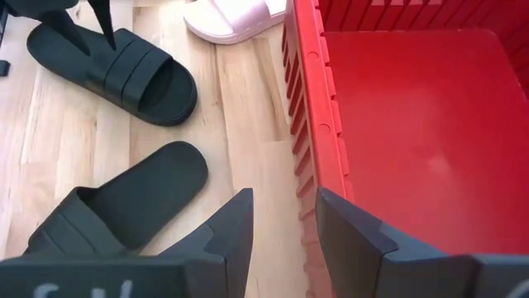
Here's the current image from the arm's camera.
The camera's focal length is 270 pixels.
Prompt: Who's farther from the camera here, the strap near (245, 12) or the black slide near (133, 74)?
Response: That's the strap.

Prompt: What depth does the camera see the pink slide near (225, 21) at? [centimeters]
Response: Estimated at 44.0 centimeters.

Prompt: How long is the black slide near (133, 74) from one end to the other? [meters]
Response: It comes to about 0.261 meters.

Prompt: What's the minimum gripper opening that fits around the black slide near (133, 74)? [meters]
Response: Probably around 0.101 meters.

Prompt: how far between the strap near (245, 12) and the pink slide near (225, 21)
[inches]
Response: 1.4 inches or so.

